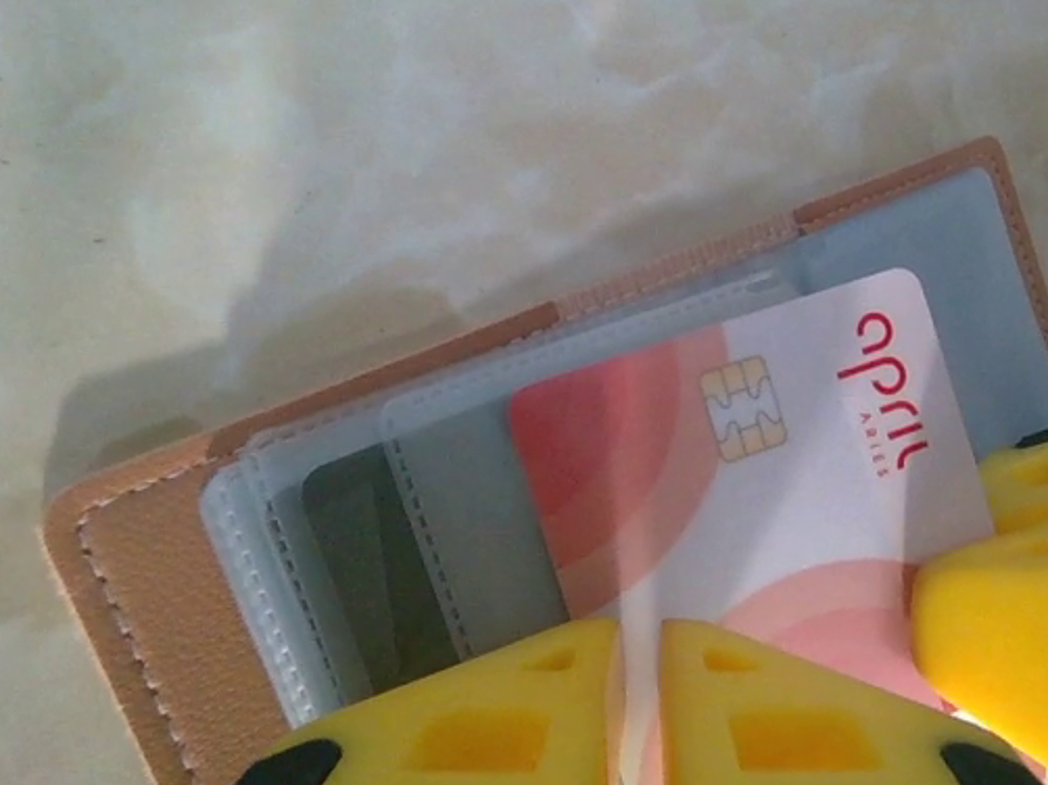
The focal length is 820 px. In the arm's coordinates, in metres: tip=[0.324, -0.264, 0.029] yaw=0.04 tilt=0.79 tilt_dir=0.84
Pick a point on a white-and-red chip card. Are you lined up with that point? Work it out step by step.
White-and-red chip card: at (792, 458)
Where the gripper would land if lowered straight down: (571, 631)
Offset right in the image ≈ 0.018 m
Offset up in the image ≈ 0.023 m
Image right, in the arm's axes = (cos(yaw), sin(yaw)) = (cos(0.04), sin(0.04)) = (0.999, 0.040)
Image up, in the arm's axes = (-sin(yaw), cos(yaw)) = (-0.040, 0.999)
Move = offset right · image right + offset up · image up = 0.018 · (0.999, 0.040) + 0.023 · (-0.040, 0.999) = (0.017, 0.024) m
Goal = tip + move = (0.324, -0.264) + (0.017, 0.024) = (0.341, -0.240) m
Distance to move = √(0.017² + 0.024²) = 0.029 m
Lined up (within 0.02 m)? 0.029 ≥ 0.02, so no
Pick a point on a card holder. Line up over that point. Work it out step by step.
Card holder: at (134, 573)
Where the gripper would land if lowered straight down: (571, 631)
Offset right in the image ≈ -0.050 m
Offset up in the image ≈ 0.012 m
Image right, in the arm's axes = (cos(yaw), sin(yaw)) = (cos(0.04), sin(0.04)) = (0.999, 0.040)
Image up, in the arm's axes = (-sin(yaw), cos(yaw)) = (-0.040, 0.999)
Move = offset right · image right + offset up · image up = -0.050 · (0.999, 0.040) + 0.012 · (-0.040, 0.999) = (-0.050, 0.010) m
Goal = tip + move = (0.324, -0.264) + (-0.050, 0.010) = (0.274, -0.254) m
Distance to move = √((-0.050)² + 0.010²) = 0.051 m
Already lined up (within 0.02 m)? 0.051 ≥ 0.02, so no
